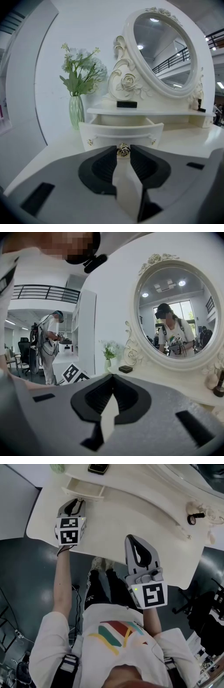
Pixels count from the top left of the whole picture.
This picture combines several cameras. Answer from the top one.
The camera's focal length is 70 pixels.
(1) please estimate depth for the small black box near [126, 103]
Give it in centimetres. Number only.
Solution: 19.4
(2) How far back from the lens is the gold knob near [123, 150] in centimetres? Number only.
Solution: 9.7
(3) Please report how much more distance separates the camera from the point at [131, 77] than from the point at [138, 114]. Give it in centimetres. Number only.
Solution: 8.3
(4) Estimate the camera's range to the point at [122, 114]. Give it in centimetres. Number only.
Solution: 15.9
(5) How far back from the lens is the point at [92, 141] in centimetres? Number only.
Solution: 12.0
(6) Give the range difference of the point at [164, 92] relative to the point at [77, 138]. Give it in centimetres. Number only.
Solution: 4.3
